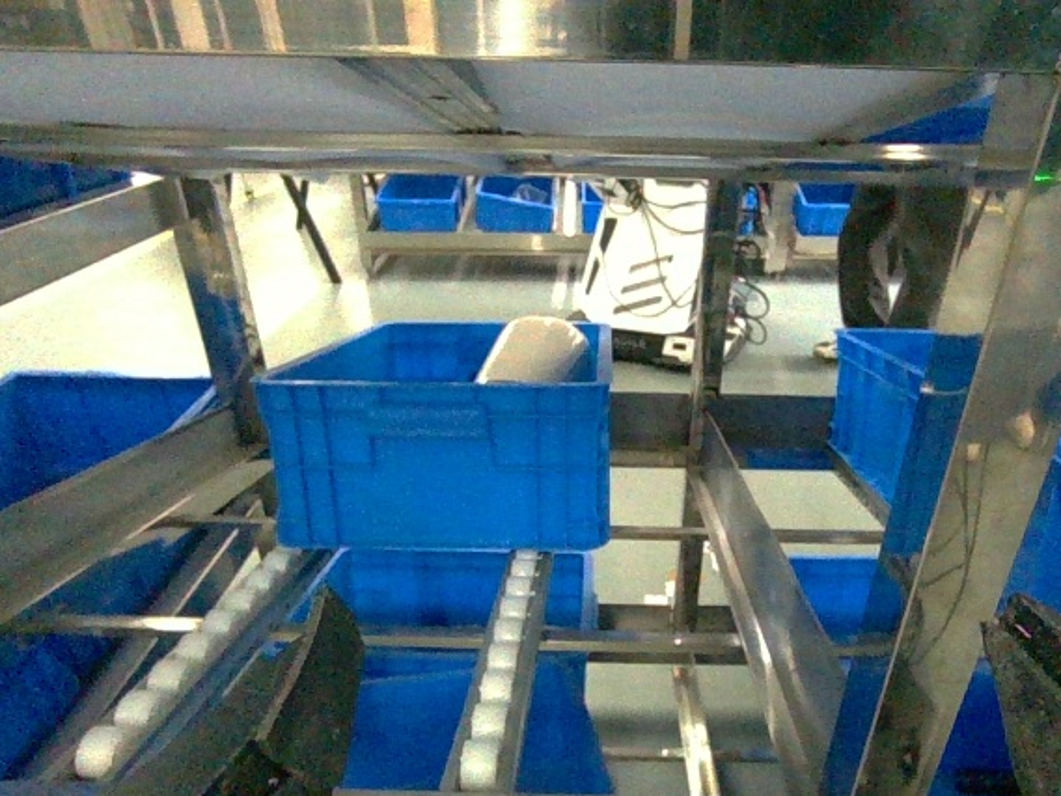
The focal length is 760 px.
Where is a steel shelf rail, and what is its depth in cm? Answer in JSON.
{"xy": [440, 84], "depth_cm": 30.1}
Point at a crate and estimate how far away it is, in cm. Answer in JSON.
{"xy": [399, 455], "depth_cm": 67.1}
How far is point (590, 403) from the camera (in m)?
0.66
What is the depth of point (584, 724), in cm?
99.3
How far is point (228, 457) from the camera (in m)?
1.01
